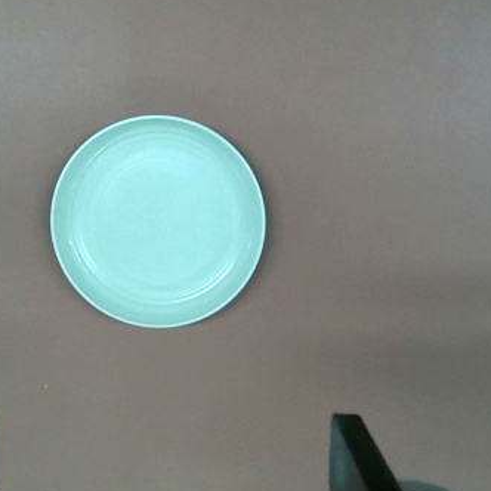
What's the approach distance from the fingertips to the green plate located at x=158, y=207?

Estimated 38.6 cm.

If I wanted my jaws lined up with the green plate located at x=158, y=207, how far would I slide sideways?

3.0 cm left, more or less.

